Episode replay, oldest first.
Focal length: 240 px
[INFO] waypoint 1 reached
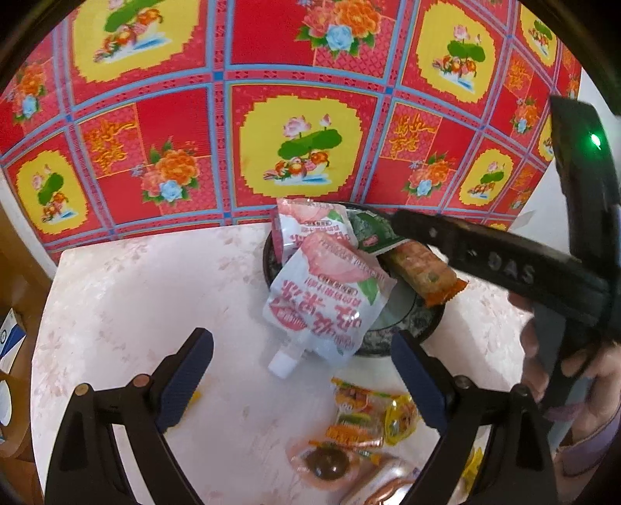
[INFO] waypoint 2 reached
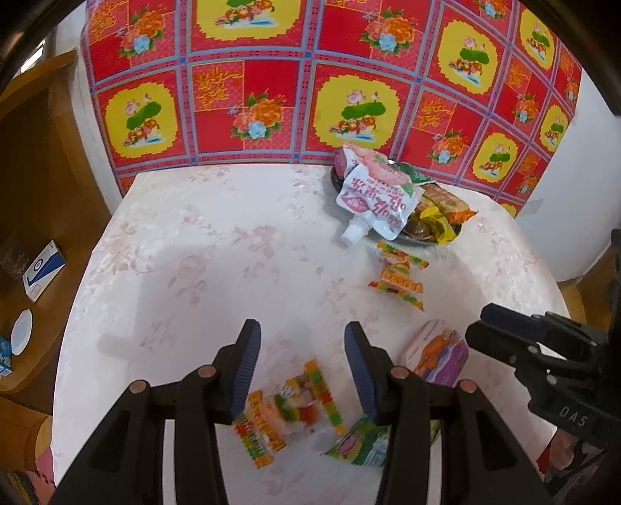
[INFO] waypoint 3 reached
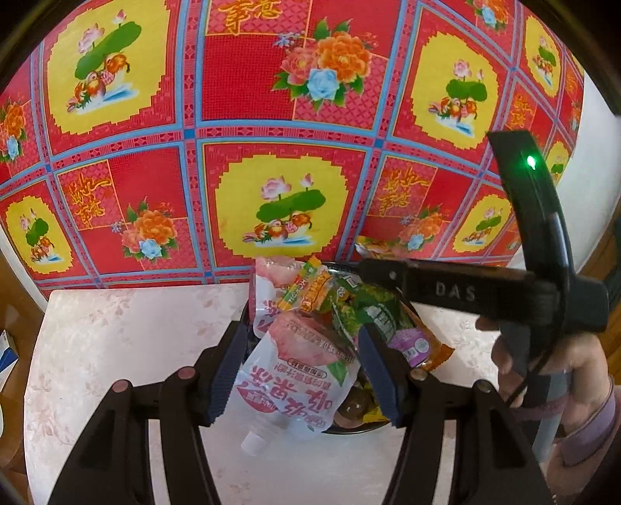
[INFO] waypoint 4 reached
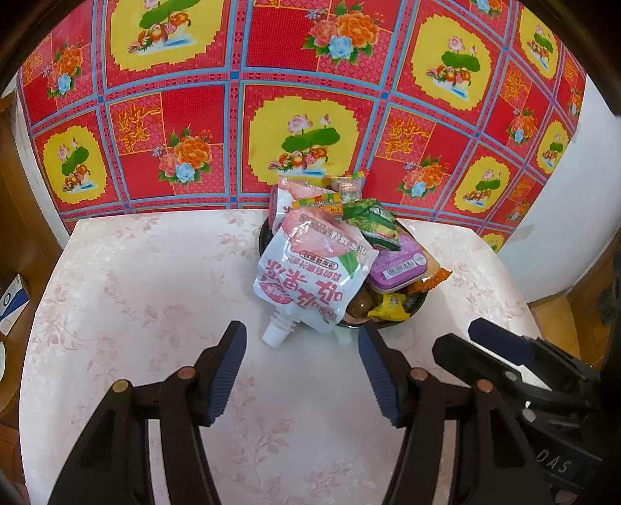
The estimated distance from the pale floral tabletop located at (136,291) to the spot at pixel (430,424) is 23 centimetres.
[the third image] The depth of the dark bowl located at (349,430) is 14 centimetres.
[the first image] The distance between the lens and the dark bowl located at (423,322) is 18 centimetres.
